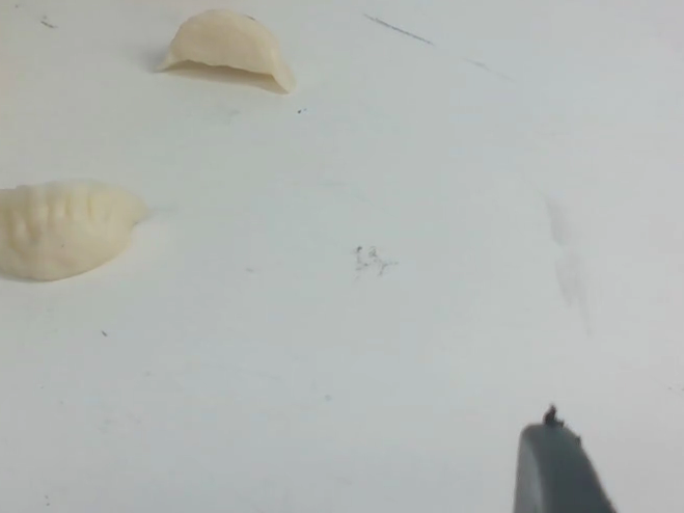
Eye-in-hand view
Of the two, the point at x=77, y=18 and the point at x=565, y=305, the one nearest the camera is the point at x=565, y=305.
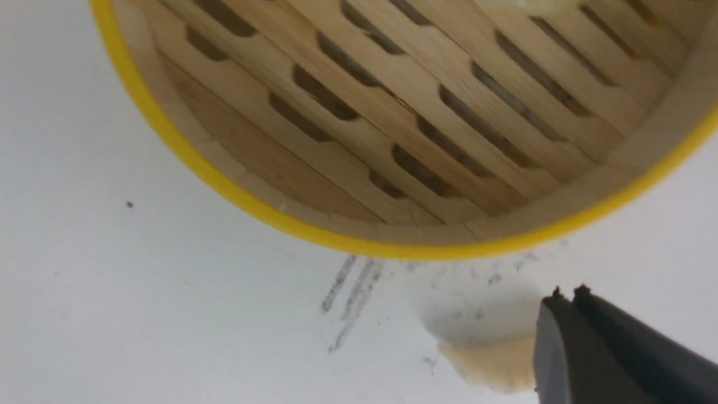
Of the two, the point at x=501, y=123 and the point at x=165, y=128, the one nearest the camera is the point at x=165, y=128.
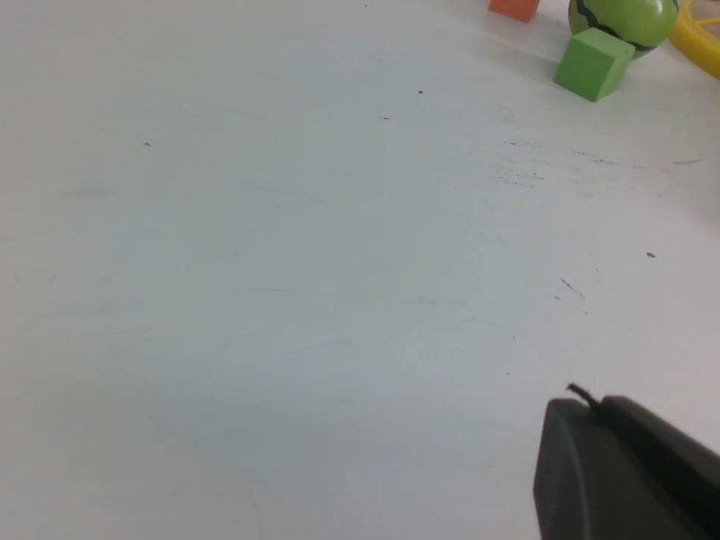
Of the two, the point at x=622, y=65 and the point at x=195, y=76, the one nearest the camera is the point at x=195, y=76.
